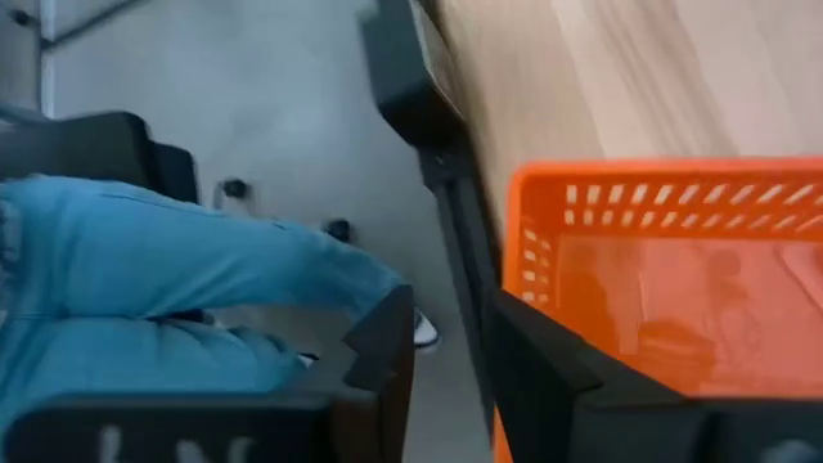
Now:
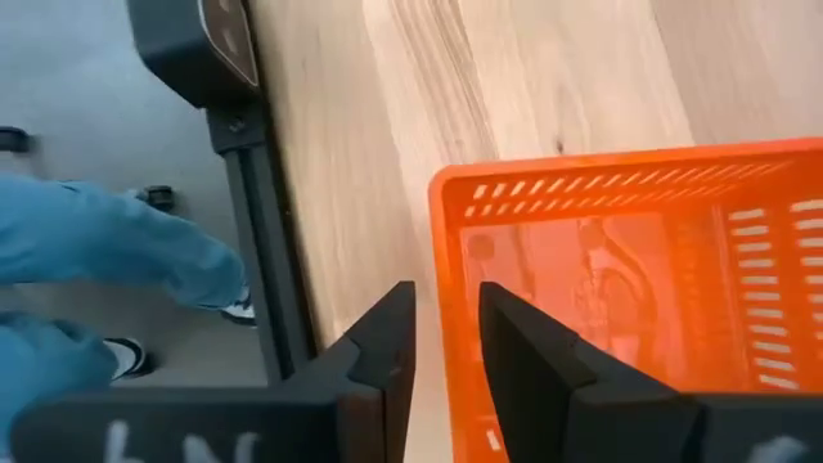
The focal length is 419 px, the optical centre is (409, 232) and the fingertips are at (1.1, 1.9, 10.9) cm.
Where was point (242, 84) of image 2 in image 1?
[455, 118]
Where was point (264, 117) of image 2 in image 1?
[467, 148]
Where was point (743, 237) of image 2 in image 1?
out of view
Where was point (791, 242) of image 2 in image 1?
out of view
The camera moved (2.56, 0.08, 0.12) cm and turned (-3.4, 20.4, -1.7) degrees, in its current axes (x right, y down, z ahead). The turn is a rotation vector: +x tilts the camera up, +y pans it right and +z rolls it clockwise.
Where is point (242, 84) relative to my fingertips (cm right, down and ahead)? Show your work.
Match in image 1: (455, 118)
Lens distortion: small
With the camera's turn undone = (455, 118) rotated by (3.4, -20.4, 1.7) degrees = (307, 87)
Parallax in x = 307 - 242 = 65 px
Pixels from centre = 307 - 409 = -102 px
Depth = (focal length * move right - pixels from centre * move ahead) / parallax = (419 * 2.56 - (-102) * 0.12) / 65 = (1072.64 - (-12.24)) / 65 = 1084.88 / 65 = 16.7 cm
Right of the camera = (x - centre x) * depth / focal length = (242 - 409) * 16.7 / 419 = -6.7 cm
Down from the camera = (y - centre y) * depth / focal length = (84 - 232) * 16.7 / 419 = -5.9 cm
From the fingertips = (right, down, depth) - fingertips = (-6.7, -5.9, 16.7) - (1.1, 1.9, 10.9) = (-7.8, -7.8, 5.8) cm
If I closed now, would that point be between the fingertips? no
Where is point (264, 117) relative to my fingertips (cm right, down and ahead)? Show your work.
Match in image 1: (467, 148)
Lens distortion: small
With the camera's turn undone = (467, 148) rotated by (3.4, -20.4, 1.7) degrees = (319, 120)
Parallax in x = 319 - 264 = 55 px
Pixels from centre = 319 - 409 = -90 px
Depth = (focal length * move right - pixels from centre * move ahead) / parallax = (419 * 2.56 - (-90) * 0.12) / 55 = (1072.64 - (-10.8)) / 55 = 1083.44 / 55 = 19.7 cm
Right of the camera = (x - centre x) * depth / focal length = (264 - 409) * 19.7 / 419 = -6.8 cm
Down from the camera = (y - centre y) * depth / focal length = (117 - 232) * 19.7 / 419 = -5.4 cm
From the fingertips = (right, down, depth) - fingertips = (-6.8, -5.4, 19.7) - (1.1, 1.9, 10.9) = (-7.9, -7.3, 8.8) cm
If I closed now, would that point be between the fingertips? no
